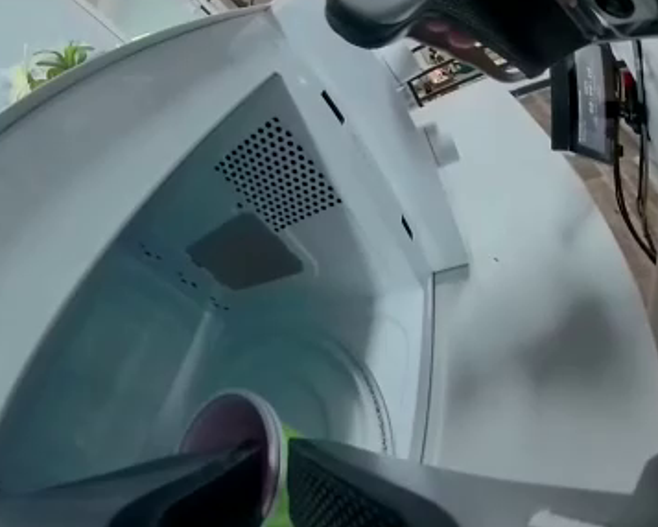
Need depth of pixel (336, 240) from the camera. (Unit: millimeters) Its depth is about 200 mm.
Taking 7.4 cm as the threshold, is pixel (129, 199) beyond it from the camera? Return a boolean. false
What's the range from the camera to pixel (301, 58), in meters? 0.143 m or so.
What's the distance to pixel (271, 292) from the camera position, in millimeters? 267 mm.
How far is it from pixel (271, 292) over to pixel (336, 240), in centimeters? My estimate is 10.0 cm.
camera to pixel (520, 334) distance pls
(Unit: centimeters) Estimated at 19.7 cm.
